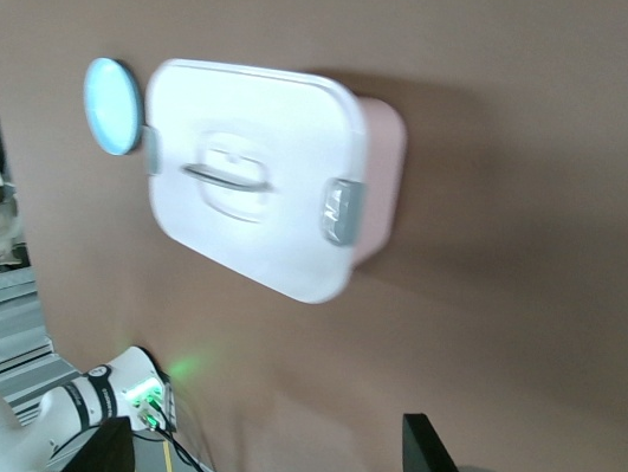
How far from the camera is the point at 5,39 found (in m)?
1.194

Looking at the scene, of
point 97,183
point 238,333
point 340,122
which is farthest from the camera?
point 97,183

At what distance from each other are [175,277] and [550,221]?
70.9 cm

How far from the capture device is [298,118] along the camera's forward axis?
17.67 inches

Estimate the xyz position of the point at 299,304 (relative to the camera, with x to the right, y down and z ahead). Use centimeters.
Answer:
(-2.3, 11.0, 72.7)

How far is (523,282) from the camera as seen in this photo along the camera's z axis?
50.3cm

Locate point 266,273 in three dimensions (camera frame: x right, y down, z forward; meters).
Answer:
(-0.055, 0.044, 0.528)

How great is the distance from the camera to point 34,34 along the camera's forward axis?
1083mm

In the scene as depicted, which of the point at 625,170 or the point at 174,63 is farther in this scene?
the point at 174,63

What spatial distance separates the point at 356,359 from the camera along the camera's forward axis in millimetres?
675

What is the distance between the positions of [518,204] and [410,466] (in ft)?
1.352

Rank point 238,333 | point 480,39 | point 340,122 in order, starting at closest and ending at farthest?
point 340,122 → point 480,39 → point 238,333

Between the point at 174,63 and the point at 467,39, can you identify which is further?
the point at 174,63

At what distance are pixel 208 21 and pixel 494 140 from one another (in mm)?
476

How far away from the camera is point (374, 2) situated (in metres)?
0.540

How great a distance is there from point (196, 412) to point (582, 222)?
2.852 feet

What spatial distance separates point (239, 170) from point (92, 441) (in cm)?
41.5

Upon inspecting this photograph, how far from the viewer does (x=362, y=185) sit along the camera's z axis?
43.5 cm

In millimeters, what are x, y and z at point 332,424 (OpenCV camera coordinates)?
(31, 309, 738)

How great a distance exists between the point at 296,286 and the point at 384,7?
33.3 centimetres

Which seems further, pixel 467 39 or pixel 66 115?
pixel 66 115

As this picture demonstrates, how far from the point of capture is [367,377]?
67.0 centimetres

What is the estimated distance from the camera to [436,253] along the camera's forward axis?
1.838 ft
